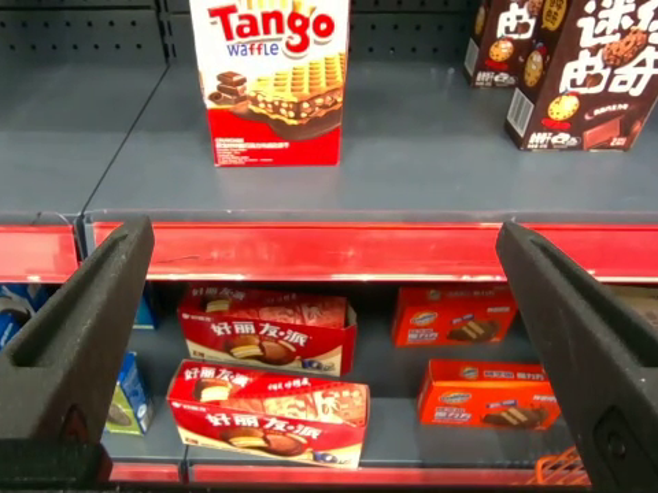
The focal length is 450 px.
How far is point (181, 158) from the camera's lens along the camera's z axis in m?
0.350

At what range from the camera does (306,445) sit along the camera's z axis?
53.7cm

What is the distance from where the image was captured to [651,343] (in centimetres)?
8.4

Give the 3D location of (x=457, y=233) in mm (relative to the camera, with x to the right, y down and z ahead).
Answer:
(84, -9, 301)

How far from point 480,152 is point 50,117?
38.6cm

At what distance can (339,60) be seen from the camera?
0.957 ft

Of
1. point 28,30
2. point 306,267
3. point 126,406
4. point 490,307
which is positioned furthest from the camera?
point 490,307

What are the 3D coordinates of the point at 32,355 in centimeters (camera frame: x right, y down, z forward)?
(-5.1, 1.9, 7.4)

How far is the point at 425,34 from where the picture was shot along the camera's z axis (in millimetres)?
486

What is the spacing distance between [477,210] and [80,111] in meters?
0.366

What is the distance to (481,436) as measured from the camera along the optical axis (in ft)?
1.995

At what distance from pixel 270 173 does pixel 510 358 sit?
1.767 ft

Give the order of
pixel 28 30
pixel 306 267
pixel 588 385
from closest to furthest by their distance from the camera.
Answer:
pixel 588 385 → pixel 306 267 → pixel 28 30

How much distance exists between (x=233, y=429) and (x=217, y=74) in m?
0.414

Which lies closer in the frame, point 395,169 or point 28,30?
point 395,169

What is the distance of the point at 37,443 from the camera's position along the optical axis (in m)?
0.057

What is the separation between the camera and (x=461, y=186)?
328mm

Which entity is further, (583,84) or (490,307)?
(490,307)

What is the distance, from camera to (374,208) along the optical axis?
0.998ft

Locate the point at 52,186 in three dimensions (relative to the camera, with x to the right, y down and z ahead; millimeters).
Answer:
(-208, -45, 320)

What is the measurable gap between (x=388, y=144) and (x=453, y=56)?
0.202 meters

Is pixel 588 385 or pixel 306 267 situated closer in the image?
pixel 588 385
